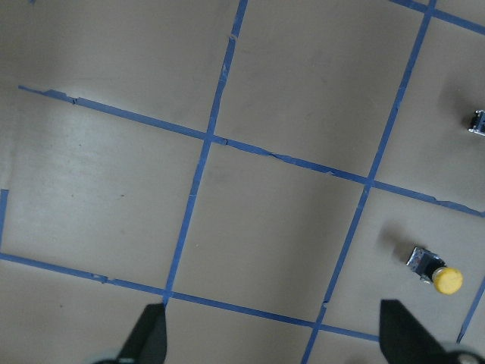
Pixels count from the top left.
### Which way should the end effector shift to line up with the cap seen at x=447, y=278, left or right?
Right

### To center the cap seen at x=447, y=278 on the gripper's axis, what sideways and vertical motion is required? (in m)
Right: 0.255 meters, then down: 0.102 meters

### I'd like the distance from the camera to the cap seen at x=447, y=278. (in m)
0.463 meters

